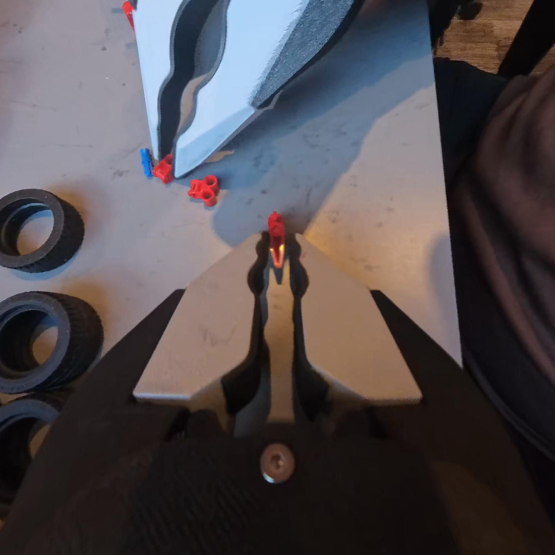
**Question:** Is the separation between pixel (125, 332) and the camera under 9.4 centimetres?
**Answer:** Nope.

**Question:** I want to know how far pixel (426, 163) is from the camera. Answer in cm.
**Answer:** 16.2 centimetres.

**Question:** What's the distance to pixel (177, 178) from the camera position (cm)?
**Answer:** 16.0 centimetres.

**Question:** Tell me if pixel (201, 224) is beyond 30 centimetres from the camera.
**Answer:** Nope.

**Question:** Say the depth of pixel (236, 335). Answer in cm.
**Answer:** 8.0 centimetres.

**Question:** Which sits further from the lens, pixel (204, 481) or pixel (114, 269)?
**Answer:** Pixel (114, 269).

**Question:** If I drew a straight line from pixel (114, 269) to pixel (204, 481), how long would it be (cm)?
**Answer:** 13.3 centimetres.

